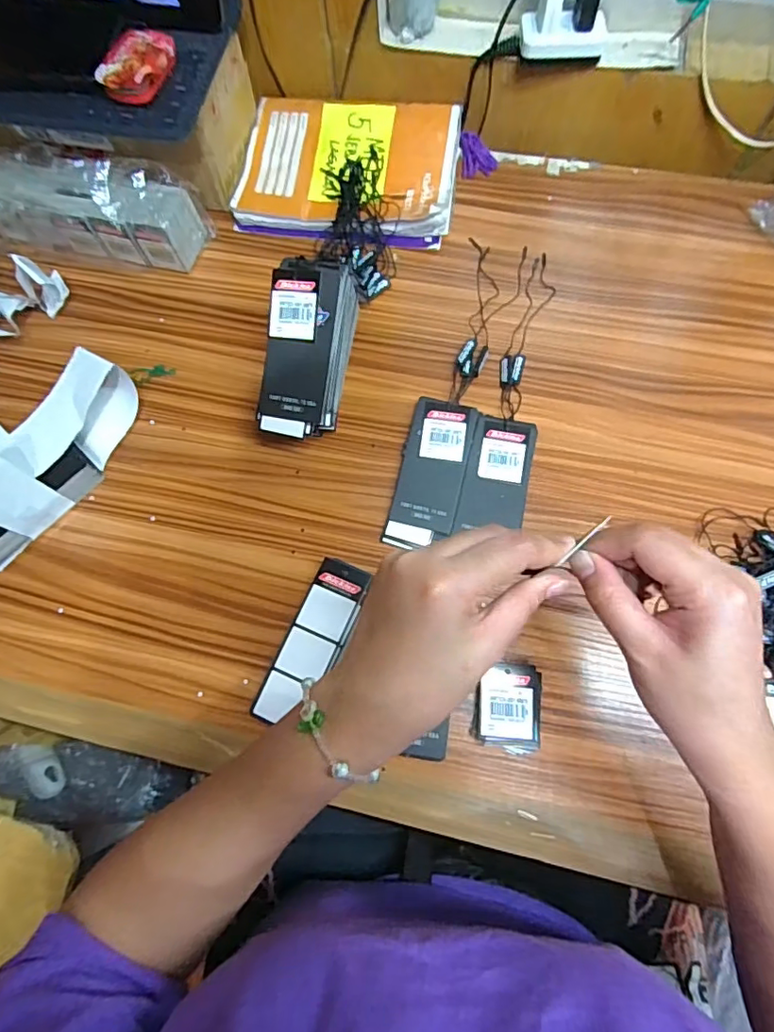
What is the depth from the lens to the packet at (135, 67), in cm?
41.9
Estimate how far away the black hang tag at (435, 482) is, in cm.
42.4
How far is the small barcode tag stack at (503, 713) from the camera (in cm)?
37.0
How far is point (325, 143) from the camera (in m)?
0.502
